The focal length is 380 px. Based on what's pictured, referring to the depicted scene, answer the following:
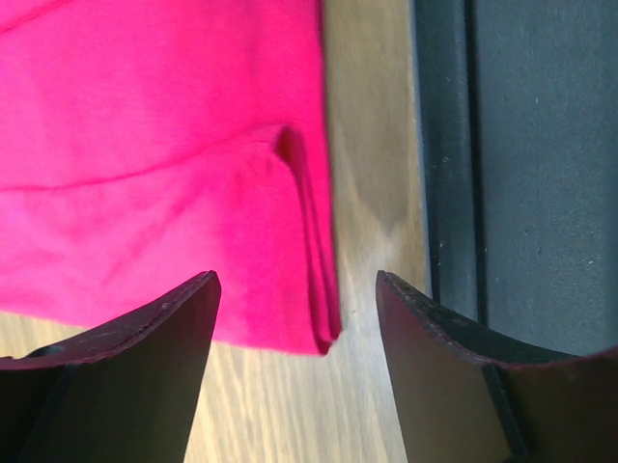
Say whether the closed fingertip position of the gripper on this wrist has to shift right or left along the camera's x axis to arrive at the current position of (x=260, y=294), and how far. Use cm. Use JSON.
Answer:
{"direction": "left", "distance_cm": 2.1}

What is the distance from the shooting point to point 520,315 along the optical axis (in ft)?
0.499

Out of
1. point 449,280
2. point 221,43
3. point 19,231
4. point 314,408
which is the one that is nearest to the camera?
point 449,280

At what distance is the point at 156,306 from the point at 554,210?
0.142 m

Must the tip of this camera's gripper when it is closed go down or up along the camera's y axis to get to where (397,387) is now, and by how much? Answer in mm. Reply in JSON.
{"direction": "down", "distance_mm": 30}

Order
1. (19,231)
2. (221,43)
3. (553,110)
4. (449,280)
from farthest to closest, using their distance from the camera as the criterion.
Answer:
(19,231)
(221,43)
(449,280)
(553,110)

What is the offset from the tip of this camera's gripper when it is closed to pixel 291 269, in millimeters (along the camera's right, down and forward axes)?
(-4, 0, 35)

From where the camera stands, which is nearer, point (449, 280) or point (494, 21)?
point (494, 21)

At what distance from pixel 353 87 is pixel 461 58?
1.71 inches

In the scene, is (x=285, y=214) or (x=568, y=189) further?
(x=285, y=214)

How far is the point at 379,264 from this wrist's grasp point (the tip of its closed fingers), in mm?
44

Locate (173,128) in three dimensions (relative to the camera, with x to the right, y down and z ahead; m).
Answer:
(-0.075, -0.059, 0.204)

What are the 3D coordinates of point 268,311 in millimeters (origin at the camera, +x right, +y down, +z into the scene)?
(-22, 38, 195)

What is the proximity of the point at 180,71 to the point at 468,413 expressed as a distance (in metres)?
0.200

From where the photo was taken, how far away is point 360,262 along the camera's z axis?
17.6 cm

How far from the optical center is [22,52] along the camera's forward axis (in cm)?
23.7

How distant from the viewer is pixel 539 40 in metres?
0.132

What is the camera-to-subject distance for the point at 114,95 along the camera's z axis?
0.712 ft

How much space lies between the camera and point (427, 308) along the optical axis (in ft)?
0.331

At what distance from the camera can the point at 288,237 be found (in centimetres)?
18.2

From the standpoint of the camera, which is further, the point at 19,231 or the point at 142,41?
the point at 19,231

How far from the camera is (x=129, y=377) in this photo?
77mm

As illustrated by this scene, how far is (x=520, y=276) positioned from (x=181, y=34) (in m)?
0.196

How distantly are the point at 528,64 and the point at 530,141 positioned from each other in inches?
1.08

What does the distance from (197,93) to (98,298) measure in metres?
0.159

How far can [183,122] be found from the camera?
7.90 inches

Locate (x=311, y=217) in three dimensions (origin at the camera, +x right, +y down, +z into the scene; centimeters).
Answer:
(0.0, -0.9, 17.9)
